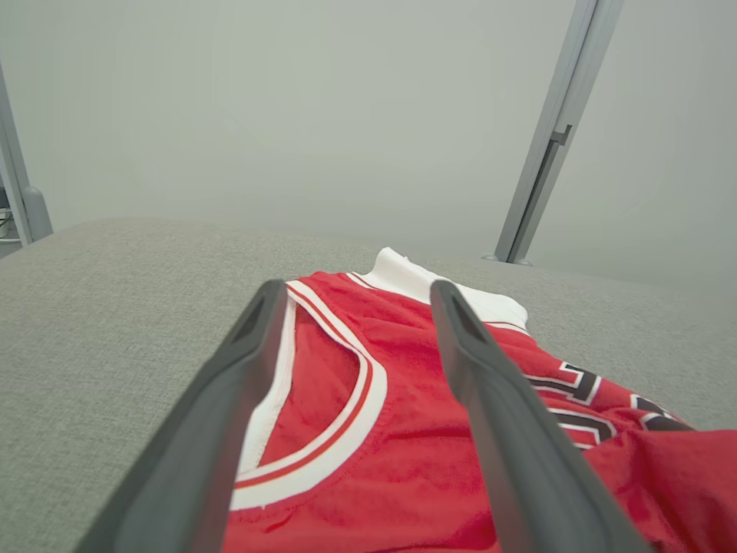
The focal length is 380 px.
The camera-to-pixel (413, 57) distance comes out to 584 millimetres.
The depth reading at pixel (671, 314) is 381 millimetres.
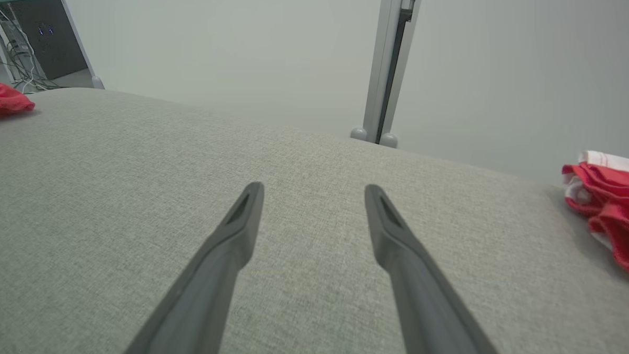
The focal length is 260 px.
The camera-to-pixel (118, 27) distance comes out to 716 millimetres.
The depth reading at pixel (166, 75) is 741 millimetres.
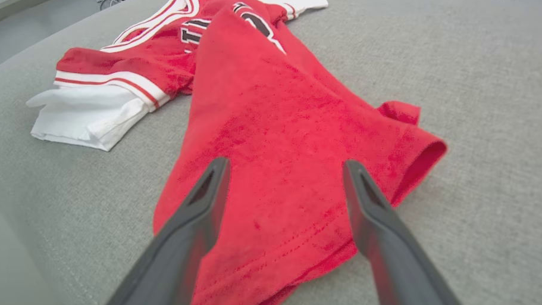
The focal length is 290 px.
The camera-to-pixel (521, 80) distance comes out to 186 millimetres.
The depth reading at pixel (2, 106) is 335 millimetres.
